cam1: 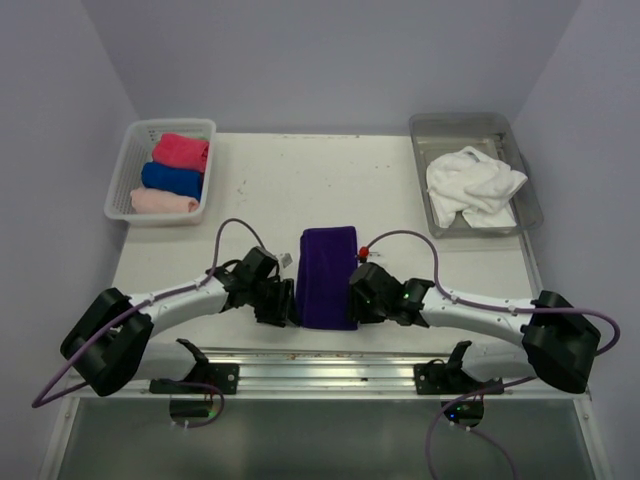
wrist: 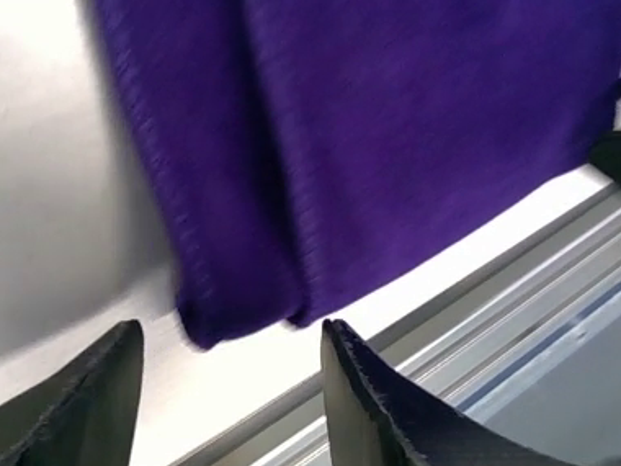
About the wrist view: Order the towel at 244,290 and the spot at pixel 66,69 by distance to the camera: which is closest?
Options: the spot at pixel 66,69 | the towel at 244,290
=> the spot at pixel 66,69
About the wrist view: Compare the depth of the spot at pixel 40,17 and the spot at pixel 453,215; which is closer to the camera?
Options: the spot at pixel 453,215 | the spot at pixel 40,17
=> the spot at pixel 40,17
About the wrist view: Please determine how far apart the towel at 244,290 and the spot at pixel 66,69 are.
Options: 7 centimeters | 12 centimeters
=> 7 centimeters
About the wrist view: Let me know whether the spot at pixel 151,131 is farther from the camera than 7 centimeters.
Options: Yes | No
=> Yes
